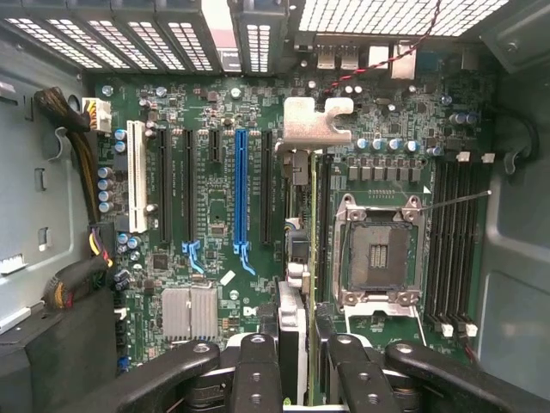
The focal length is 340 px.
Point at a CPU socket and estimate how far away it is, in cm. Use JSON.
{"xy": [378, 253], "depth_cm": 28.4}
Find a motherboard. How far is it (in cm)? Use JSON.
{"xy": [216, 216], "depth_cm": 27.7}
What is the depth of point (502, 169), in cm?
27.1
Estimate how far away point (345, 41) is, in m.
0.242
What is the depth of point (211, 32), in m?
0.185
